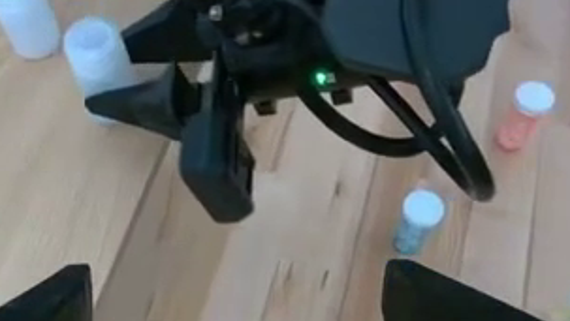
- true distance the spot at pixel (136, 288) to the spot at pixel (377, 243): 7.6 inches
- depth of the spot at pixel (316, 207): 20.0 inches
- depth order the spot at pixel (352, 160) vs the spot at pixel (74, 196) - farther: the spot at pixel (352, 160)
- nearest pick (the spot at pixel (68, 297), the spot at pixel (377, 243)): the spot at pixel (68, 297)
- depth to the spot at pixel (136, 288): 18.3 inches
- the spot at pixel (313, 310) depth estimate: 18.2 inches
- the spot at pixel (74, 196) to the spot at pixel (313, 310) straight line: 8.2 inches
